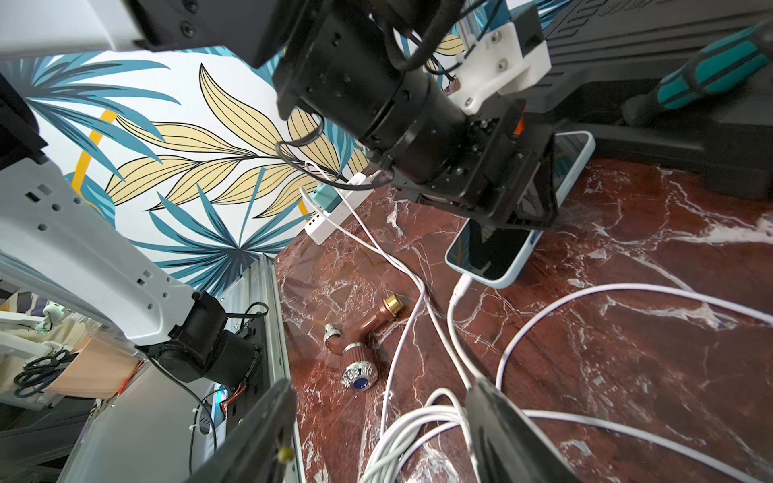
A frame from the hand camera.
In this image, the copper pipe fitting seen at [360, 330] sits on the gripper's left.
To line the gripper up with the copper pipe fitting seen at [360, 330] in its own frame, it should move 0.026 m to the left and 0.147 m down.
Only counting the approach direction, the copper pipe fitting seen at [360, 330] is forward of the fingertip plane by 0.178 m.
